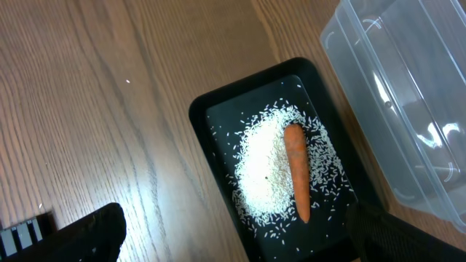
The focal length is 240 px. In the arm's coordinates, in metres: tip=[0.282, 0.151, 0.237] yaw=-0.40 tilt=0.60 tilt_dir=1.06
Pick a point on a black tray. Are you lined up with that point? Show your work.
Black tray: at (235, 102)
Where the gripper would land if it went straight down: (221, 179)
Offset right in the image ≈ 0.021 m
Offset up in the image ≈ 0.113 m
Image right, in the arm's axes = (cos(yaw), sin(yaw)) = (cos(-0.40), sin(-0.40)) = (0.921, -0.389)
Image up, in the arm's axes = (-sin(yaw), cos(yaw)) = (0.389, 0.921)
Move = offset right × image right + offset up × image up = 0.021 × (0.921, -0.389) + 0.113 × (0.389, 0.921) = (0.063, 0.096) m
Goal = tip + move = (0.282, 0.151) + (0.063, 0.096) = (0.345, 0.247) m
Length of the move = √(0.063² + 0.096²) = 0.115 m
Lined up (within 0.02 m)? 0.115 ≥ 0.02, so no
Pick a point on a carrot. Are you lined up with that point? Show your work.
Carrot: at (295, 139)
Where the gripper would land if it went straight down: (221, 179)
Offset right in the image ≈ 0.101 m
Offset up in the image ≈ 0.056 m
Image right, in the arm's axes = (cos(yaw), sin(yaw)) = (cos(-0.40), sin(-0.40)) = (0.921, -0.389)
Image up, in the arm's axes = (-sin(yaw), cos(yaw)) = (0.389, 0.921)
Move = offset right × image right + offset up × image up = 0.101 × (0.921, -0.389) + 0.056 × (0.389, 0.921) = (0.115, 0.012) m
Goal = tip + move = (0.282, 0.151) + (0.115, 0.012) = (0.397, 0.163) m
Length of the move = √(0.115² + 0.012²) = 0.116 m
Lined up (within 0.02 m)? 0.116 ≥ 0.02, so no
